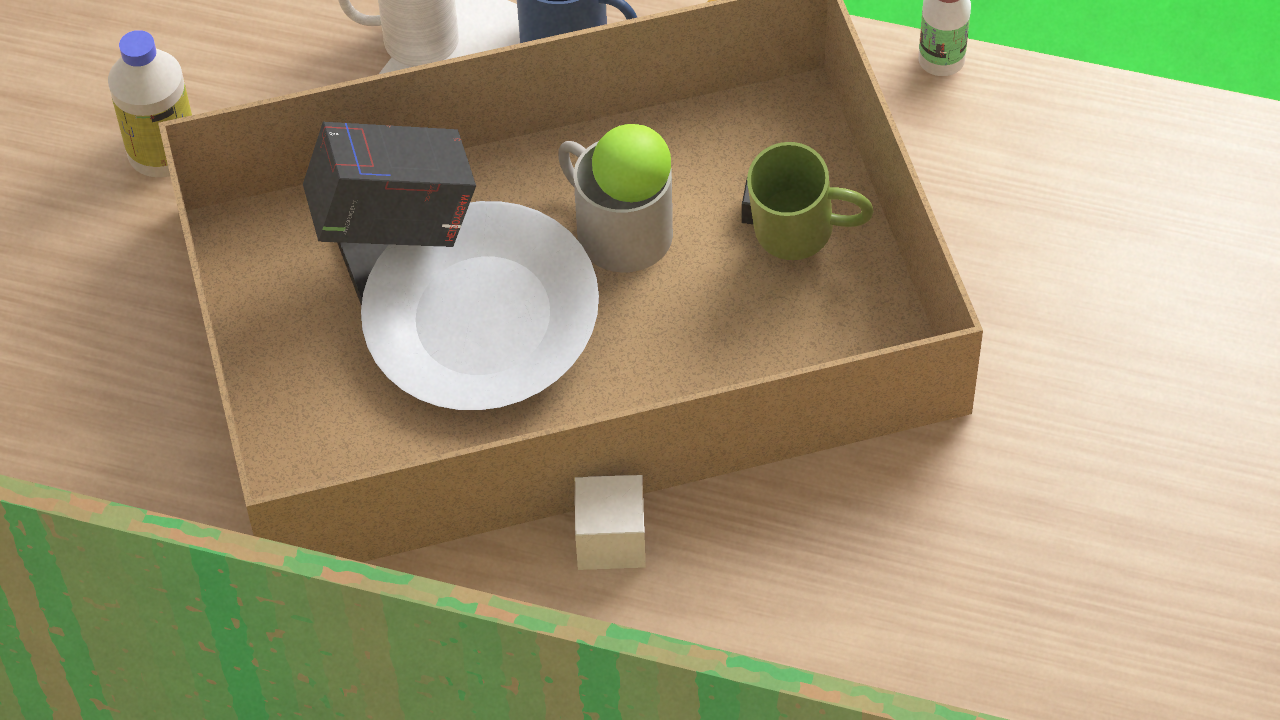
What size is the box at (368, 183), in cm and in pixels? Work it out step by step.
True span ≈ 14.5 cm
Opposite edges: (304, 180), (474, 188)
Span in the image = √((474 - 304)² + (188 - 180)²) = 170 px
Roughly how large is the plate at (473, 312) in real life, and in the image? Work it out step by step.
True span ≈ 20.1 cm
Opposite edges: (376, 363), (586, 254)
Span in the image = √((586 - 376)² + (363 - 254)²) = 237 px
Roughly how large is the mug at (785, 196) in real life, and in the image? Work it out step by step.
True span ≈ 9.3 cm
Opposite edges: (751, 164), (829, 236)
Span in the image = √((829 - 751)² + (236 - 164)²) = 106 px
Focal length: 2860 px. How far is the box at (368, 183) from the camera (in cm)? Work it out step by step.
Distance = focal length × true span / span in the image = 2860 × 14.5 / 170 = 243.9 cm
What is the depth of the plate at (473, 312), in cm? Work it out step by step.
Distance = focal length × true span / span in the image = 2860 × 20.1 / 237 = 242.6 cm
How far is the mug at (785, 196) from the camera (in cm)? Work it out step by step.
Distance = focal length × true span / span in the image = 2860 × 9.3 / 106 = 250.9 cm
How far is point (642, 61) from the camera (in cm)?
252.5
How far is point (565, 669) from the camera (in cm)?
190.6
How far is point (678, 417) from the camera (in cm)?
226.8
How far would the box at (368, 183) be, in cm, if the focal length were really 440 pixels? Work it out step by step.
Distance = focal length × true span / span in the image = 440 × 14.5 / 170 = 37.5 cm
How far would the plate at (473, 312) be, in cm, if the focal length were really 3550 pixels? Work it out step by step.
Distance = focal length × true span / span in the image = 3550 × 20.1 / 237 = 301.1 cm
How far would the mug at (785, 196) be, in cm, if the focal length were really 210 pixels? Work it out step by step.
Distance = focal length × true span / span in the image = 210 × 9.3 / 106 = 18.4 cm
